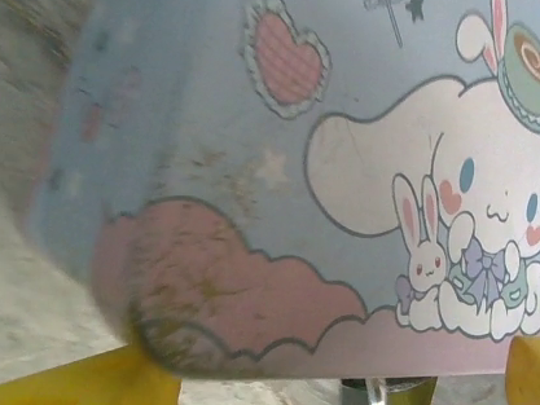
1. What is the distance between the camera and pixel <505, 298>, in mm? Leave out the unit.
128
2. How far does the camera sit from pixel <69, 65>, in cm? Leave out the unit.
13.2
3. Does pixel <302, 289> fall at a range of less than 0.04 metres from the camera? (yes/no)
no
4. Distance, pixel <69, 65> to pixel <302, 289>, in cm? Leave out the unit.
8.6
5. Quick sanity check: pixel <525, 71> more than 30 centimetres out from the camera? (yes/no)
no
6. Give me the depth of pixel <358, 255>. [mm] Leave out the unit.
95
